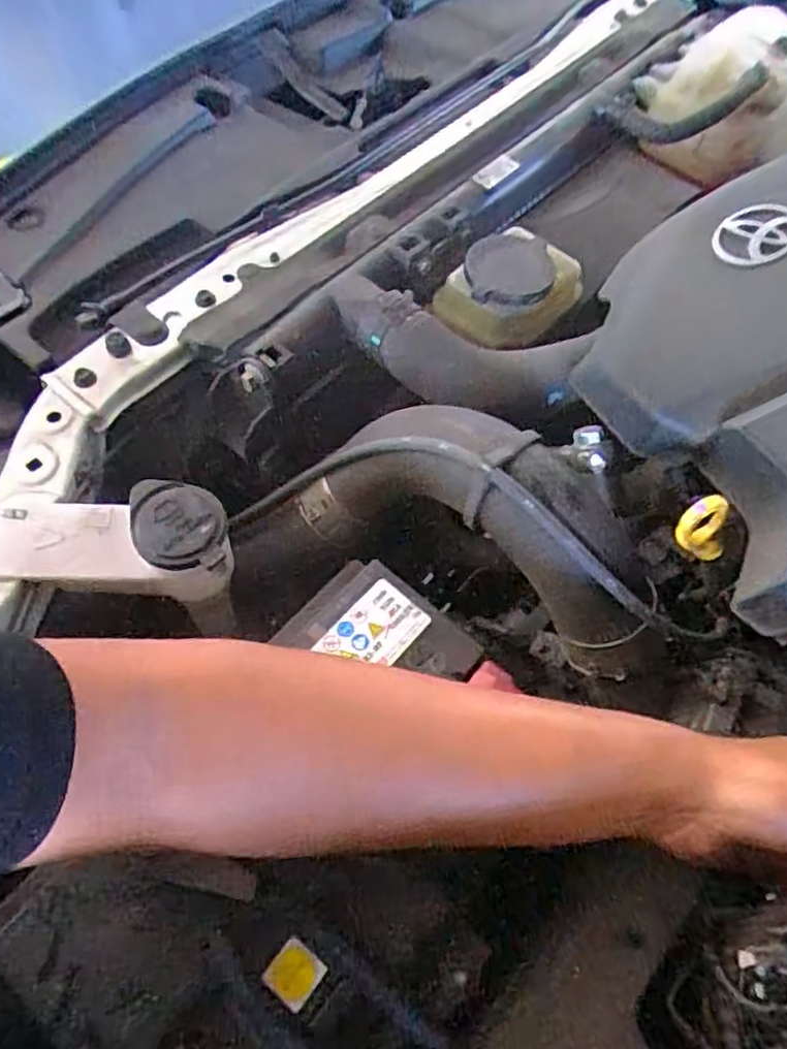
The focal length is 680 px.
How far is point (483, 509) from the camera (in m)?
0.404
